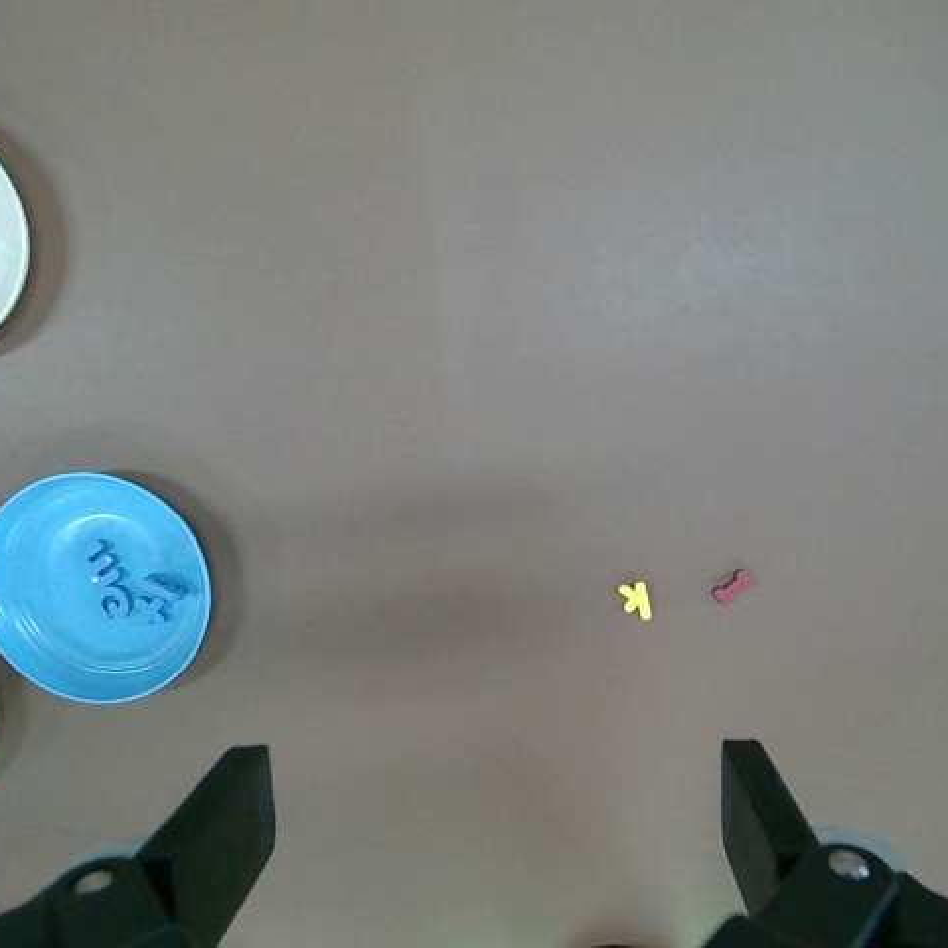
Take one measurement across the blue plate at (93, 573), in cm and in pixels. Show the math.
Actual size ≈ 19.6 cm
Edge pixels: (92, 474), (92, 702)
Size in pixels = 702 - 474 = 228 px
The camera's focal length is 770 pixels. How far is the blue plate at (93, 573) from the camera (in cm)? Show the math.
Distance = focal length * actual size / size in pixels = 770 * 19.6 / 228 = 66.2 cm
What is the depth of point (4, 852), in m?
0.69
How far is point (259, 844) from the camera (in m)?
0.14
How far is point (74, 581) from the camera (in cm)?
64.8
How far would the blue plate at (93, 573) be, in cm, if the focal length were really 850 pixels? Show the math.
Distance = focal length * actual size / size in pixels = 850 * 19.6 / 228 = 73.1 cm
